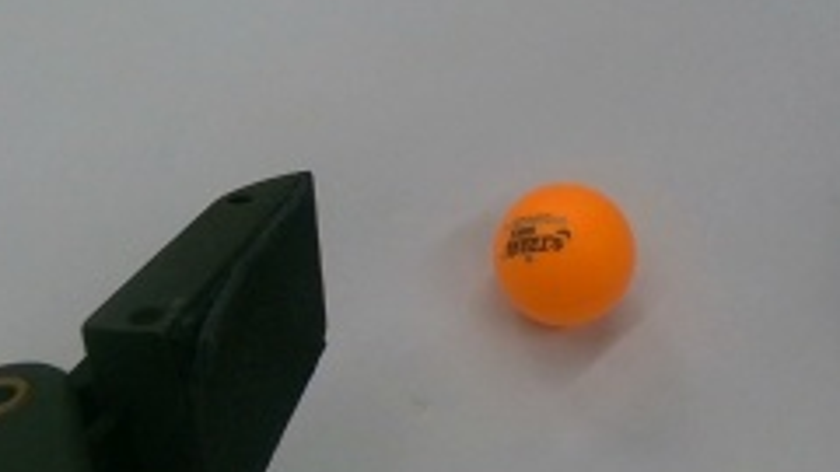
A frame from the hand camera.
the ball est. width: 3.8 cm.
